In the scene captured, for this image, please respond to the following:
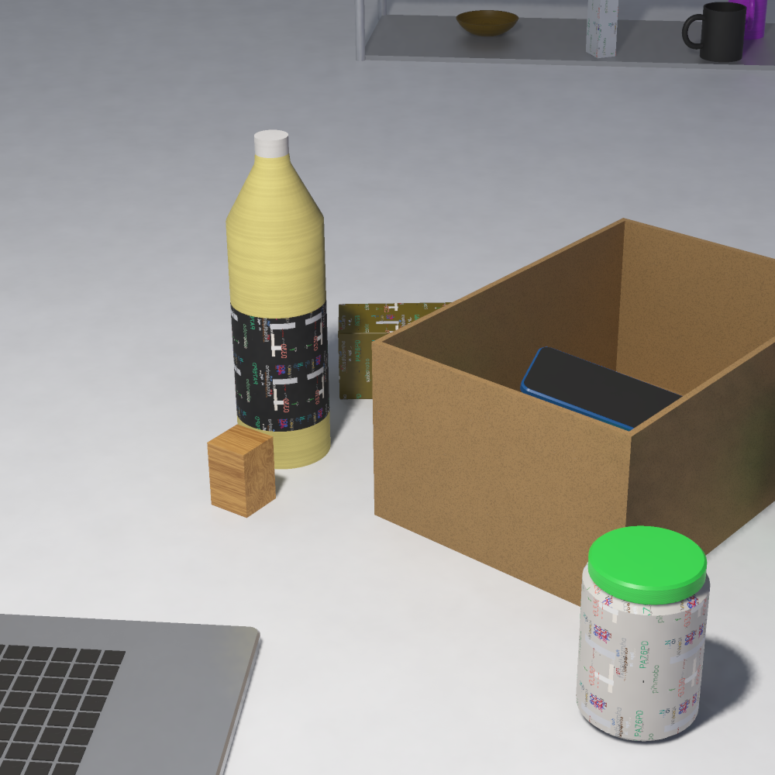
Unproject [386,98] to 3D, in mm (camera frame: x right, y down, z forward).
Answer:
(-2, -459, 2584)

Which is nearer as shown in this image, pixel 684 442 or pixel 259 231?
pixel 684 442

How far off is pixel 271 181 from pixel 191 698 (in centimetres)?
46.8

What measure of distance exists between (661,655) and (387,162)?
1.295 m

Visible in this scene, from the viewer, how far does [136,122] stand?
2.481 meters

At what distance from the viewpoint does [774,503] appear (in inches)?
57.54

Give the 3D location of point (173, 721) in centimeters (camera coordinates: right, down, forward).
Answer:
(-15.5, 24.1, 117.5)

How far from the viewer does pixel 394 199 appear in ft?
7.120

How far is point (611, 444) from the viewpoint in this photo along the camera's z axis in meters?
1.237

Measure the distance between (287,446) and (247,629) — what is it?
0.275 m

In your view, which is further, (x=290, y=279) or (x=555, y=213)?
(x=555, y=213)

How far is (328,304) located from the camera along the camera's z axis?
1.865 metres

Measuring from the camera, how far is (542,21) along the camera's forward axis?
2973 mm

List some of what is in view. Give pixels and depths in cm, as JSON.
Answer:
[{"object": "bottle", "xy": [280, 307], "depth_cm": 145.0}, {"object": "jar", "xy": [642, 632], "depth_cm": 111.9}]

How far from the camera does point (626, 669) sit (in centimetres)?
113.6

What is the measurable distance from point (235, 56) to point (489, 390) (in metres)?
1.648

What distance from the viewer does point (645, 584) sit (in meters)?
1.110

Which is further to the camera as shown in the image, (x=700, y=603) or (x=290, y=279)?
(x=290, y=279)
